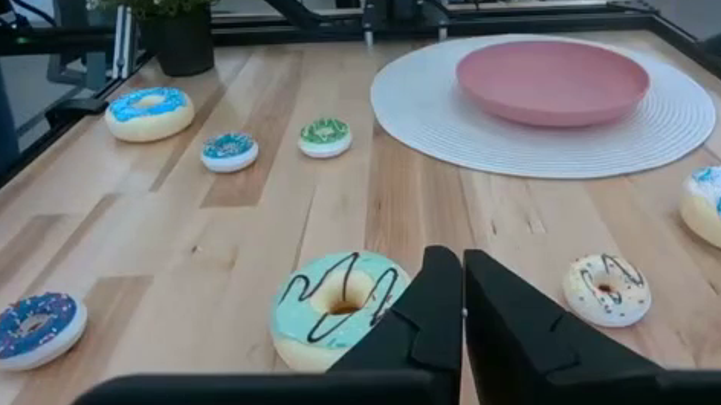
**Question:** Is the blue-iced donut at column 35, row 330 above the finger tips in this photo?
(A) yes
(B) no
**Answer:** (B)

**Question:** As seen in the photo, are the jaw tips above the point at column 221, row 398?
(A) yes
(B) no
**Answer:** (A)

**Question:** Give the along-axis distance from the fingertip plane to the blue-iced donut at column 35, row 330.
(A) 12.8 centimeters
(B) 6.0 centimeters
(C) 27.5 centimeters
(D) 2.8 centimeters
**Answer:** (A)

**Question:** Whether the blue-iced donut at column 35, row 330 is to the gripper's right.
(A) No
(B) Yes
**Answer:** (A)

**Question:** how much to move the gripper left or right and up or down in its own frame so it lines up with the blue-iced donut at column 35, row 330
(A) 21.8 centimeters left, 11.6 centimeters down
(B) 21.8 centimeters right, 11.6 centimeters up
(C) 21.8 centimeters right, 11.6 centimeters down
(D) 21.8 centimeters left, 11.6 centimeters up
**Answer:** (A)

